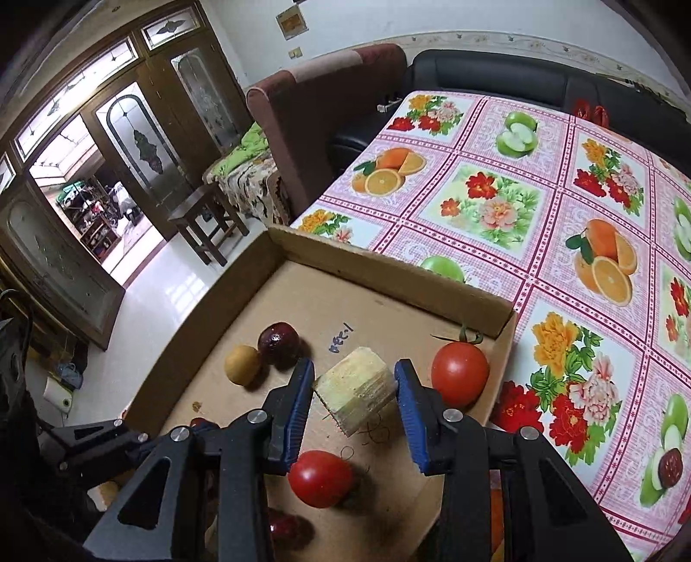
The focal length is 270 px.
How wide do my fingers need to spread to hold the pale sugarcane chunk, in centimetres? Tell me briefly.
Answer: roughly 3.1 centimeters
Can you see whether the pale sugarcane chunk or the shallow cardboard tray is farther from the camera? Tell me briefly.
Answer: Farther: the shallow cardboard tray
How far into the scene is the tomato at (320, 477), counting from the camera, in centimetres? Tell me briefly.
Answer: 10.7 centimeters, roughly.
